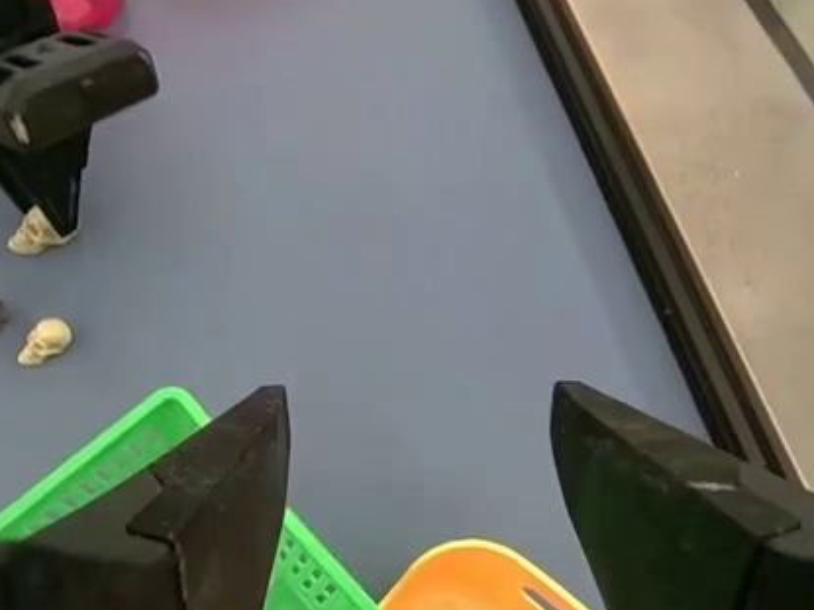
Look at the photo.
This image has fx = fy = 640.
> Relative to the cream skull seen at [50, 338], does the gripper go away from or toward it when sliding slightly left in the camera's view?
Toward
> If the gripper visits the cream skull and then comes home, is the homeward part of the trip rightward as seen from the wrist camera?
Yes
